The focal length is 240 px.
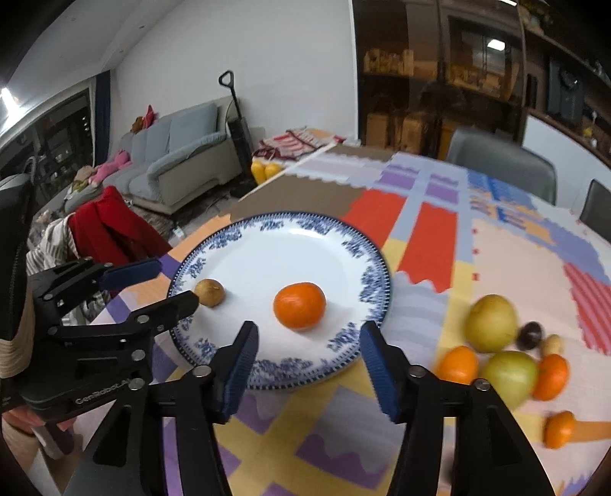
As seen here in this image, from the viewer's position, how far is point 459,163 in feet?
1.587

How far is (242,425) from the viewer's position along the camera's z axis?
0.432 feet

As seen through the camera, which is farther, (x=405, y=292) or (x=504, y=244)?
(x=504, y=244)

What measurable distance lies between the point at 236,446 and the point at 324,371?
0.085m

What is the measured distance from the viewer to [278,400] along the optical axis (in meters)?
0.146

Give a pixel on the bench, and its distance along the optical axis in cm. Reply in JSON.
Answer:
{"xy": [497, 260], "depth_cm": 22.8}

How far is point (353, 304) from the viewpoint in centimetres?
19.5

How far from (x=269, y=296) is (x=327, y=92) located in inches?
62.24

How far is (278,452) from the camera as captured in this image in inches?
4.62

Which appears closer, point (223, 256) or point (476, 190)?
point (223, 256)

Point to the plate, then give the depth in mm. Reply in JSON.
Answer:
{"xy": [367, 248], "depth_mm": 238}

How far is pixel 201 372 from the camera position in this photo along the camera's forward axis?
0.072 meters

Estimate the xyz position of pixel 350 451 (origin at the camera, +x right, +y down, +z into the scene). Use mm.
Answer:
(27, 122, 115)

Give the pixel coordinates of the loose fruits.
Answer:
(504,355)

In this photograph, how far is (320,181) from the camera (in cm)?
39.8

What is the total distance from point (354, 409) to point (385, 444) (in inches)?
1.37

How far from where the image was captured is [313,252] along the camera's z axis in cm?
25.1

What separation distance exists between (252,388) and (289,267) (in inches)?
5.04

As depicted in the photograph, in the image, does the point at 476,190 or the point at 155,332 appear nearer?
the point at 155,332

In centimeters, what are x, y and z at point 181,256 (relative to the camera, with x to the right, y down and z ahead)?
(-15.9, -0.8, 26.4)
